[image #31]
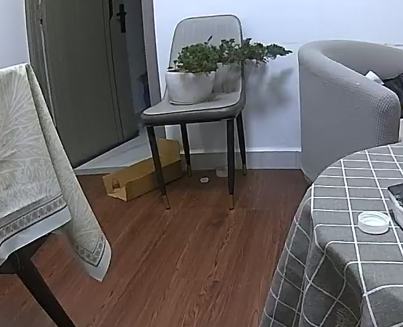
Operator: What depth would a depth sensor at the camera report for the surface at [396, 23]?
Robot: 5.2 feet
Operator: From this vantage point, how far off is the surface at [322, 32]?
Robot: 5.6 feet
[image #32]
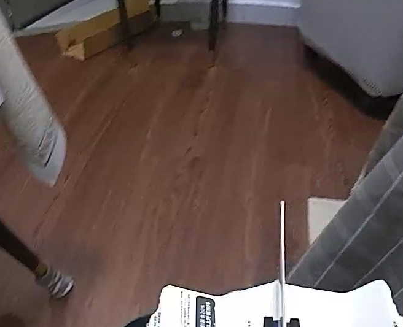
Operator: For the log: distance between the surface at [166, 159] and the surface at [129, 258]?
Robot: 1.0 feet
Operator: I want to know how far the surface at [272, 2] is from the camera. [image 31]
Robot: 5.6 feet
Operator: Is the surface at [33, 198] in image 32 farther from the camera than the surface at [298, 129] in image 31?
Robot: no
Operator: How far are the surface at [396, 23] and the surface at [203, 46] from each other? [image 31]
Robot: 3.0 feet
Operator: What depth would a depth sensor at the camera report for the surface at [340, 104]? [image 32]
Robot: 3.7 feet
